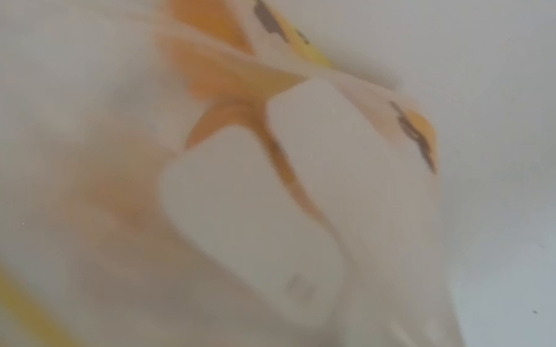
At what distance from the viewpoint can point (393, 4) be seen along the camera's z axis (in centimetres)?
19.8

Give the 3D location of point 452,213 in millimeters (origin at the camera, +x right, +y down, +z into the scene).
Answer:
(76, 16, 172)

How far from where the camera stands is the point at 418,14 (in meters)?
0.194

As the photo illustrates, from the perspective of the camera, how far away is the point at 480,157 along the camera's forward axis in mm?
174

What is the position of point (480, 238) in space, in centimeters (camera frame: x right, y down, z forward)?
(8.5, 2.5, 16.8)

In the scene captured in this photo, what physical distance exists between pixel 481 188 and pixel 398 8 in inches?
3.58

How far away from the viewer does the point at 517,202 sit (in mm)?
167

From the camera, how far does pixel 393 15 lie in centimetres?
19.7

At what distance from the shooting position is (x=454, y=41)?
0.187 metres

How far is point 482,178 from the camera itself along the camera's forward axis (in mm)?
172

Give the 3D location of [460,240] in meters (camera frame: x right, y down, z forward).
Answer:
(0.077, 0.026, 0.169)

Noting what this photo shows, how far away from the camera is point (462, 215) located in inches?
6.74

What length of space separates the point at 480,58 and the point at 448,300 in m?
0.103

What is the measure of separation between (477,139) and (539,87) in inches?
1.48

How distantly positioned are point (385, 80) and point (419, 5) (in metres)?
0.042

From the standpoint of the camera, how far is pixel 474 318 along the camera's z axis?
163 millimetres
